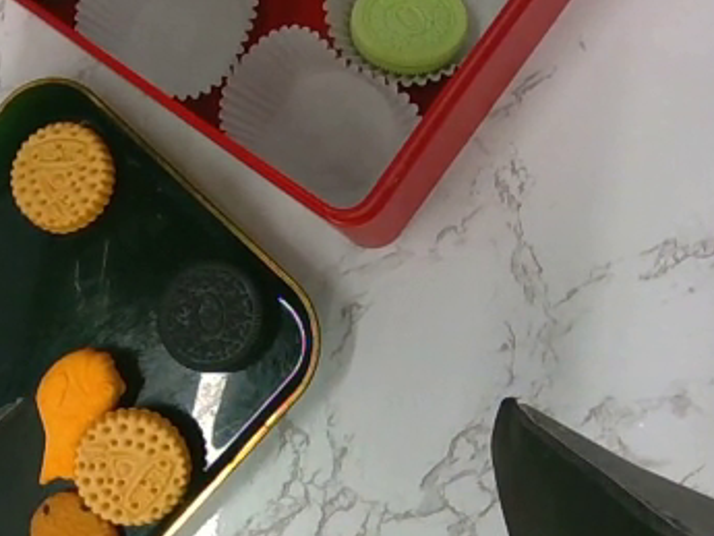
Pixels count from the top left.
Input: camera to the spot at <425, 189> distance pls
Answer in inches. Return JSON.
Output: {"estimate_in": 12.3}
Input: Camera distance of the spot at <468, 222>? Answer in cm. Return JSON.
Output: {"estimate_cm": 32.3}
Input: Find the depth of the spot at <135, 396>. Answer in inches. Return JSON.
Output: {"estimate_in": 13.1}
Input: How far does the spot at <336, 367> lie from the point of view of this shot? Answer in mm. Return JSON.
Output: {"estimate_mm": 324}
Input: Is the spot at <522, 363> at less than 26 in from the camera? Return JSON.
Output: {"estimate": true}
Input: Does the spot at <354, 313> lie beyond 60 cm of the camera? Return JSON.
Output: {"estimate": false}
